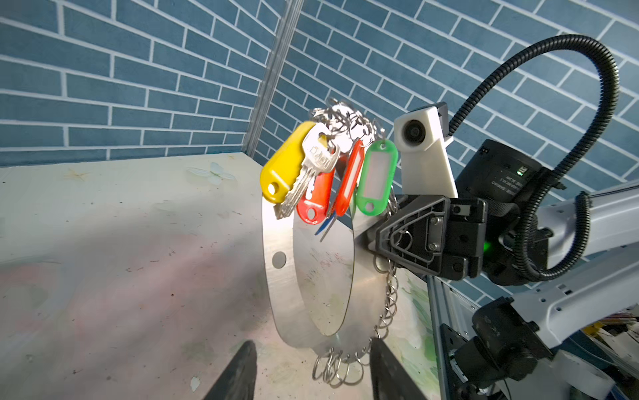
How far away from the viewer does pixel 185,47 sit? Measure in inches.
about 18.2 in
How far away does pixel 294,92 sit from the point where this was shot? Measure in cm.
about 71.0 cm
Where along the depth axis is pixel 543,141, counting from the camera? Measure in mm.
about 506 mm
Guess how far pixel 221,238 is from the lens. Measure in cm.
about 40.8 cm
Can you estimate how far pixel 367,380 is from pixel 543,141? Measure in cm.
about 61.3 cm
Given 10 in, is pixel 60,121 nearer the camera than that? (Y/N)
N
